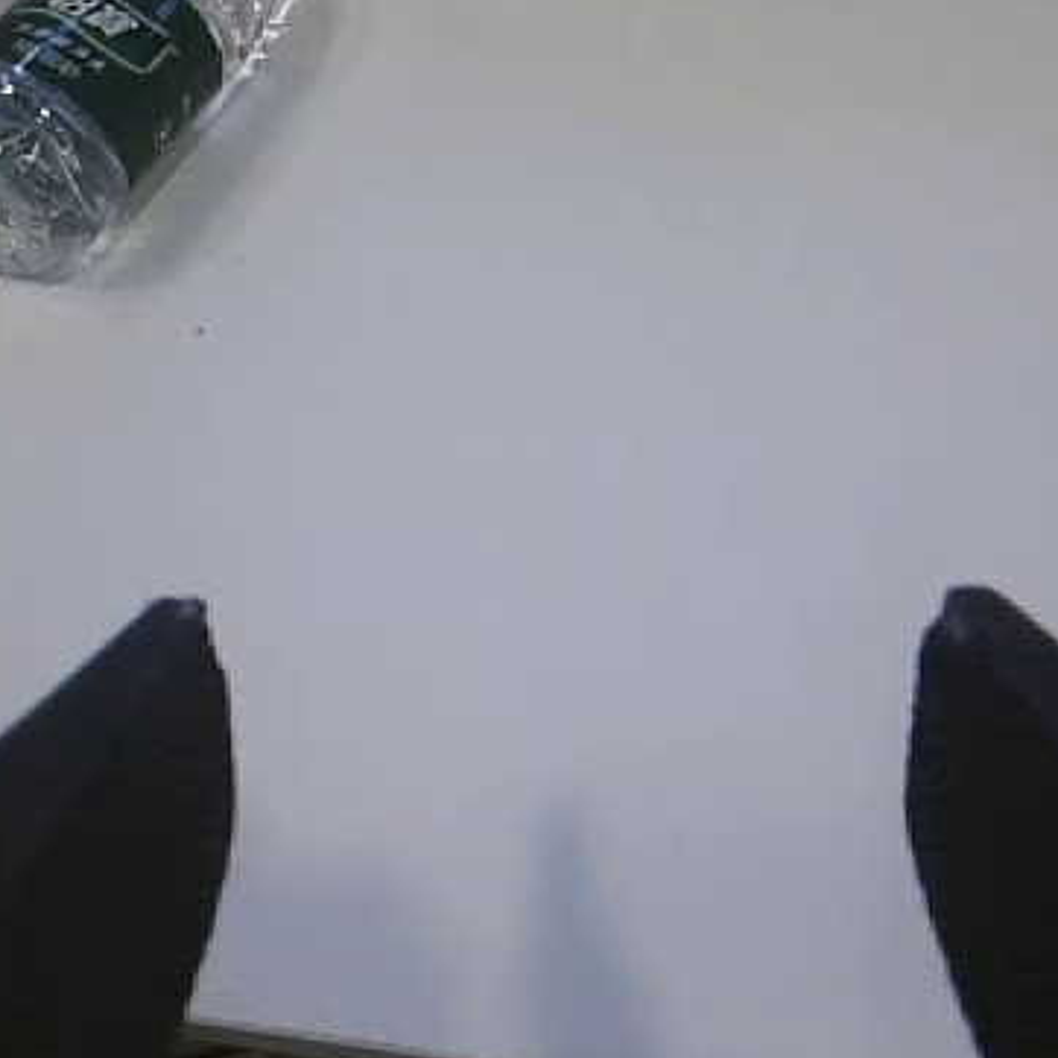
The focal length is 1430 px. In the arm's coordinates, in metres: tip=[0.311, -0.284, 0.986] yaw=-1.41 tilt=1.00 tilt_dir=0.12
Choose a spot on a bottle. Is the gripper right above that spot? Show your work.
Bottle: at (24, 153)
Where the gripper would land: (487, 1018)
Gap right in the image ~ -0.126 m
Gap up in the image ~ 0.208 m
Image right, in the arm's axes = (cos(yaw), sin(yaw)) = (cos(-1.41), sin(-1.41)) = (0.160, -0.987)
Image up, in the arm's axes = (-sin(yaw), cos(yaw)) = (0.987, 0.160)
Move = gap right * image right + gap up * image up = -0.126 * (0.160, -0.987) + 0.208 * (0.987, 0.160) = (0.185, 0.158) m
Goal = tip + move = (0.311, -0.284) + (0.185, 0.158) = (0.496, -0.126) m
Length of the move = sqrt(0.185**2 + 0.158**2) = 0.243 m
Lined up (within 0.02 m)? 0.243 >= 0.02, so no
